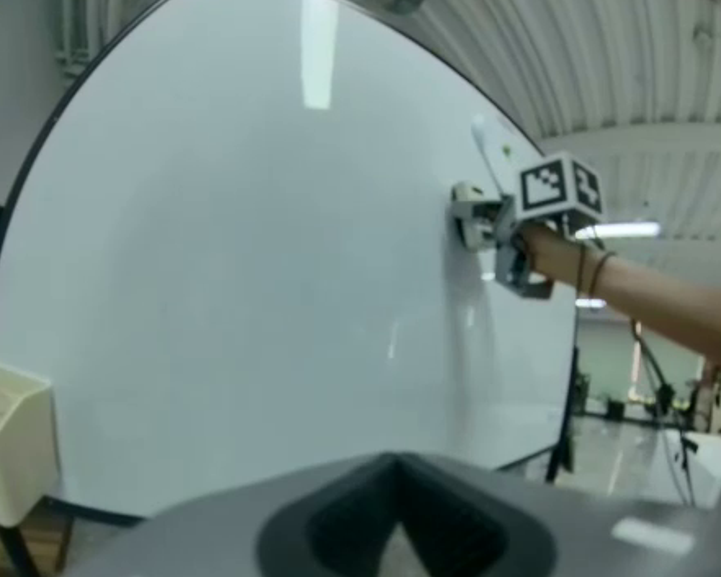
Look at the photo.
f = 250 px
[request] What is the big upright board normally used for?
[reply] Writing and drawing with markers
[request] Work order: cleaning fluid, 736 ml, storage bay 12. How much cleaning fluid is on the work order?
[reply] The work order lists 736 ml of cleaning fluid.
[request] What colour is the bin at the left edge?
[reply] The bin at the left edge is cream.
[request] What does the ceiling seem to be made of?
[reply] Corrugated metal
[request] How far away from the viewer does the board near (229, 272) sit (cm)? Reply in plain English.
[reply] I'd estimate 25.5 centimeters.
